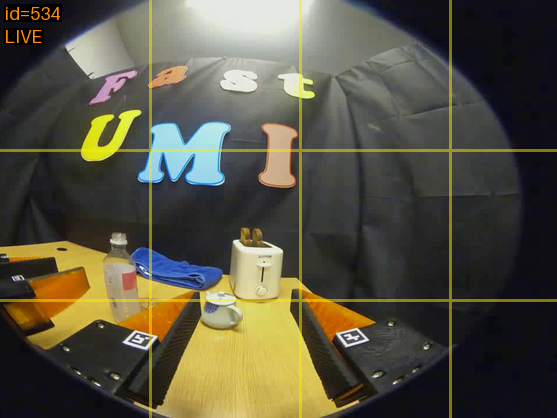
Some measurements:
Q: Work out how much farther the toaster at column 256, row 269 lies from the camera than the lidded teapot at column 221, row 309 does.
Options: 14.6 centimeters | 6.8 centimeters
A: 14.6 centimeters
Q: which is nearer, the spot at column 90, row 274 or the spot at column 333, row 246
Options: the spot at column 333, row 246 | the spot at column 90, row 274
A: the spot at column 90, row 274
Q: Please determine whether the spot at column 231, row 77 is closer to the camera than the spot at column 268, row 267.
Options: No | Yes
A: No
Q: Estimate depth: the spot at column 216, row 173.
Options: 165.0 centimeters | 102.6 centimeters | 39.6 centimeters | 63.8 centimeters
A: 63.8 centimeters
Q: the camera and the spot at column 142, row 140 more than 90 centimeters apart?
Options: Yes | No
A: No
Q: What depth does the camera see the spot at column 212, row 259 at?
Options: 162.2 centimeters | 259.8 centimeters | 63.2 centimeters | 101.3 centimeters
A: 63.2 centimeters
